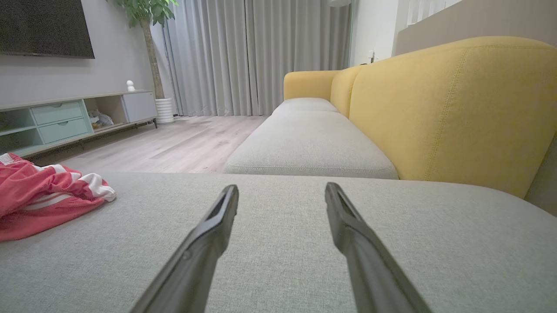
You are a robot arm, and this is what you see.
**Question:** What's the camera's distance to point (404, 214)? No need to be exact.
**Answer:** approx. 33 cm

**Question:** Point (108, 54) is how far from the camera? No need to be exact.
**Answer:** approx. 251 cm

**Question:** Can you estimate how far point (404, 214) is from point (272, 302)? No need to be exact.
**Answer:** approx. 25 cm

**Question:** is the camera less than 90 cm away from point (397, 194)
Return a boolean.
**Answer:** true

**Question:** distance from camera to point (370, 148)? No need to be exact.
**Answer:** approx. 76 cm

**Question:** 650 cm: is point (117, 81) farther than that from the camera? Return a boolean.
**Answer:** false

